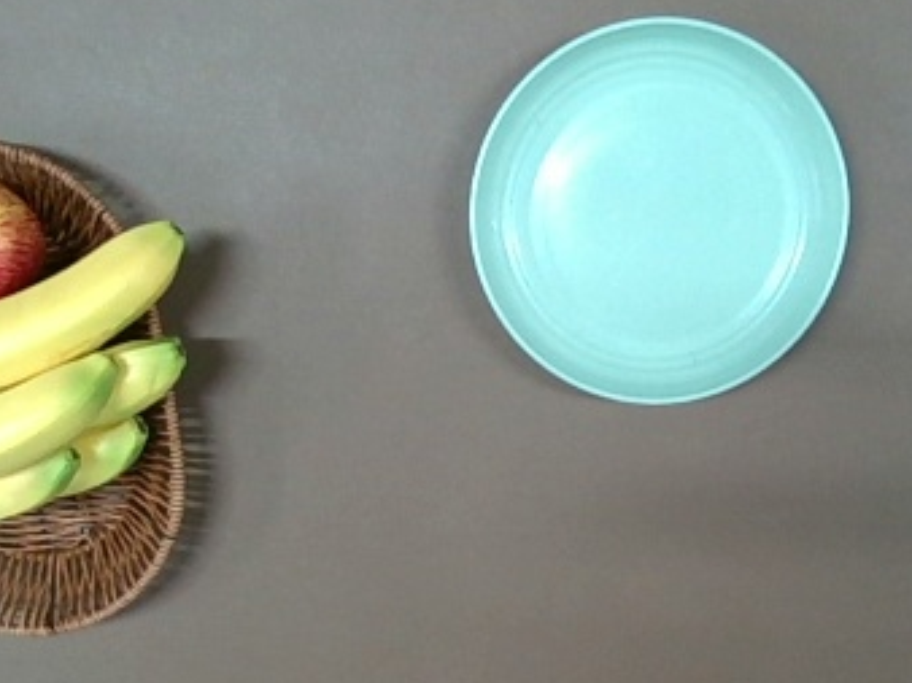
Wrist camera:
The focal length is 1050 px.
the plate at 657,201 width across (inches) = 7.8
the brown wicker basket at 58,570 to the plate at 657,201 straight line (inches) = 16.0
